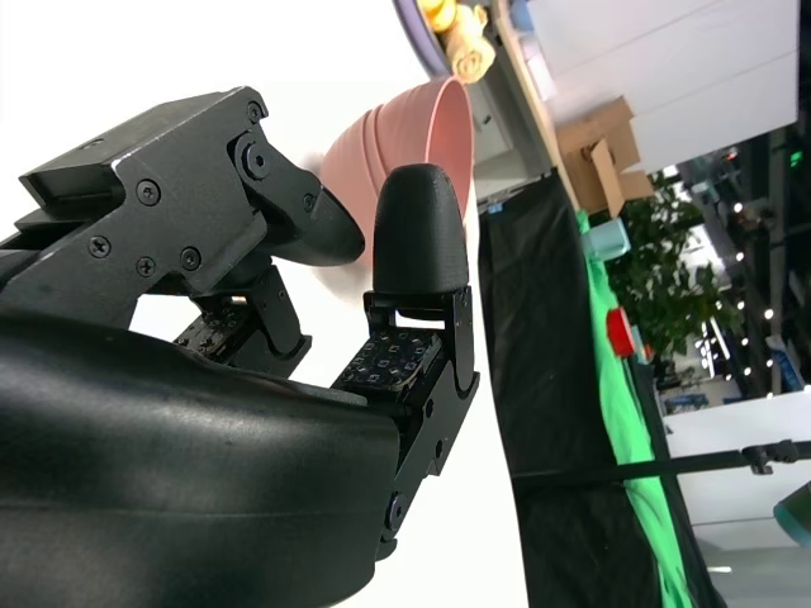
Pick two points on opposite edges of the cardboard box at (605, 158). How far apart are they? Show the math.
True span ≈ 41.9 cm
Edge pixels: (589, 115), (623, 205)
Span in the image = √((623 − 589)² + (205 − 115)²) = 96 px
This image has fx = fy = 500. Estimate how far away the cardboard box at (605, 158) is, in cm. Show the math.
Depth = focal length × true span ÷ span in the image = 500 × 41.9 ÷ 96 = 218.2 cm
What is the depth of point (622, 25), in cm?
199.4
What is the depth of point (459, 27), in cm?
72.2
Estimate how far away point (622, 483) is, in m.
0.802
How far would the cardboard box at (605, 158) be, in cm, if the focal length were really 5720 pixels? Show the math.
Depth = focal length × true span ÷ span in the image = 5720 × 41.9 ÷ 96 = 2496.5 cm
